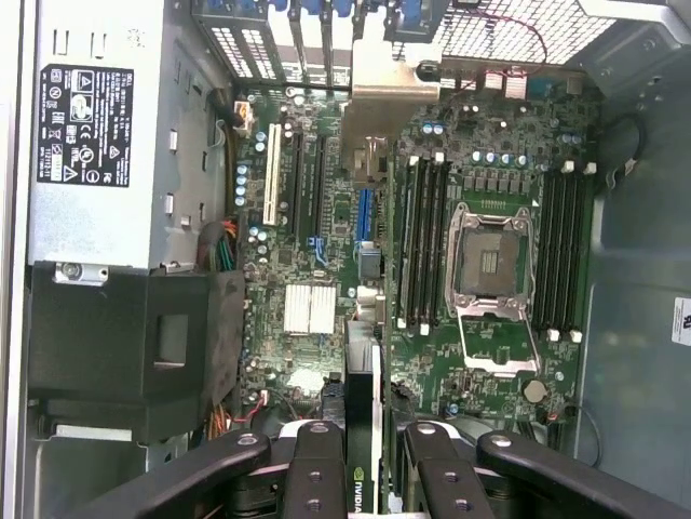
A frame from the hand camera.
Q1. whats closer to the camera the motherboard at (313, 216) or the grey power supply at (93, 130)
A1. grey power supply

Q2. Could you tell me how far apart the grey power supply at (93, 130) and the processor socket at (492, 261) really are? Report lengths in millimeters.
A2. 316

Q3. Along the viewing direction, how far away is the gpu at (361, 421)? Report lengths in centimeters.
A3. 12.8

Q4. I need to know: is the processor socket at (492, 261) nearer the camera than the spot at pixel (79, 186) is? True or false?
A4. false

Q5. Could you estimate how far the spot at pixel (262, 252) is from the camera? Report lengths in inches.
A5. 14.8

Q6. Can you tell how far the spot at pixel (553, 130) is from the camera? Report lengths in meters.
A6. 0.378

